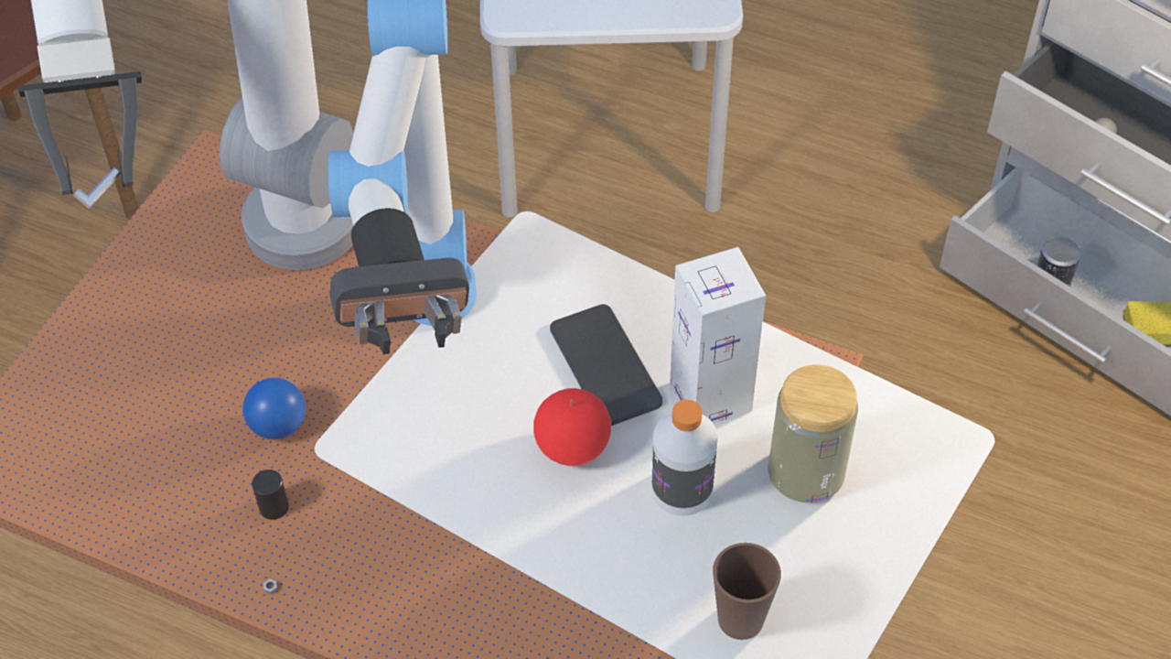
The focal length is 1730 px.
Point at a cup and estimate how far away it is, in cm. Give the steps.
Pixel: (745, 581)
Edges: (746, 543), (746, 639)
Size in the image = 639 - 543 = 96 px
Real size ≈ 9.8 cm
Distance = focal length * real size / size in the image = 1730 * 9.8 / 96 = 176.6 cm
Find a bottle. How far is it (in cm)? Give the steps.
Pixel: (683, 459)
Edges: (652, 456), (715, 459)
Size in the image = sqrt((715 - 652)^2 + (459 - 456)^2) = 63 px
Real size ≈ 6.3 cm
Distance = focal length * real size / size in the image = 1730 * 6.3 / 63 = 173.0 cm
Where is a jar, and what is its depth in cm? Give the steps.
Pixel: (812, 433)
Edges: (773, 428), (852, 438)
Size in the image = sqrt((852 - 773)^2 + (438 - 428)^2) = 80 px
Real size ≈ 7.9 cm
Distance = focal length * real size / size in the image = 1730 * 7.9 / 80 = 170.8 cm
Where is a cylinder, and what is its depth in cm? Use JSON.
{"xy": [270, 494], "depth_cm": 176.6}
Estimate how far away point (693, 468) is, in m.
1.733
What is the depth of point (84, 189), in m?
3.277
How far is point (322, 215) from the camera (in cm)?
199.9
